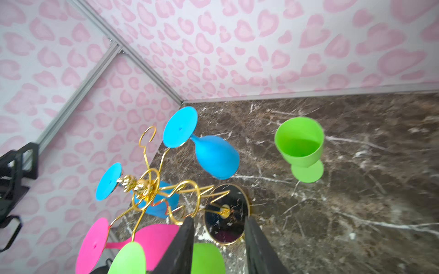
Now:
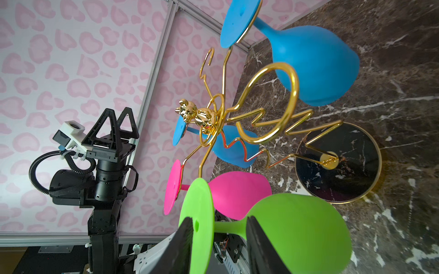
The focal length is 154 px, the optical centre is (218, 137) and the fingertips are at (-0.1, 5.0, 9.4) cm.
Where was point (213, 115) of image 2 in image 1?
[149, 186]
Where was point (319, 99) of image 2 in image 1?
[219, 177]
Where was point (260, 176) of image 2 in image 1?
[176, 227]
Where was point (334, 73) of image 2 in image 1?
[227, 166]
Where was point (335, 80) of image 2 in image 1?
[227, 169]
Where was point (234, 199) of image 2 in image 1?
[154, 248]
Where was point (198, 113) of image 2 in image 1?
[137, 185]
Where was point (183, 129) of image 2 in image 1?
[114, 187]
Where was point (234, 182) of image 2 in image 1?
[155, 235]
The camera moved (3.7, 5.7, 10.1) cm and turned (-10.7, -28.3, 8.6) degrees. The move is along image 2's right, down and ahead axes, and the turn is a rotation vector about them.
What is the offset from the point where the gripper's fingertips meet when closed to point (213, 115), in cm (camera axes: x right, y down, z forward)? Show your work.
Match in image 1: (149, 186)
Lens distortion: small, but non-square pixels can throw off triangulation
Estimated depth ≈ 18.7 cm
Right of the camera = (x - centre x) × depth / focal length = (213 - 218) × 18.7 / 154 = -0.6 cm
Down from the camera = (y - centre y) × depth / focal length = (115 - 137) × 18.7 / 154 = -2.7 cm
From the fingertips = (right, down, depth) - fingertips = (-0.6, -2.7, 18.7) - (-0.1, 5.0, 9.4) = (-0.5, -7.7, 9.3) cm
Between the fingers? no
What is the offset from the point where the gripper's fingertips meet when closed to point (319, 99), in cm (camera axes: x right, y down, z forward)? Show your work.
Match in image 1: (219, 177)
Lens distortion: small, but non-square pixels can throw off triangulation
Estimated depth ≈ 21.5 cm
Right of the camera ≈ 14.2 cm
Down from the camera ≈ -5.0 cm
From the fingertips = (right, down, depth) - fingertips = (14.2, -5.0, 21.5) - (-0.1, 5.0, 9.4) = (14.3, -10.0, 12.1) cm
Between the fingers? no
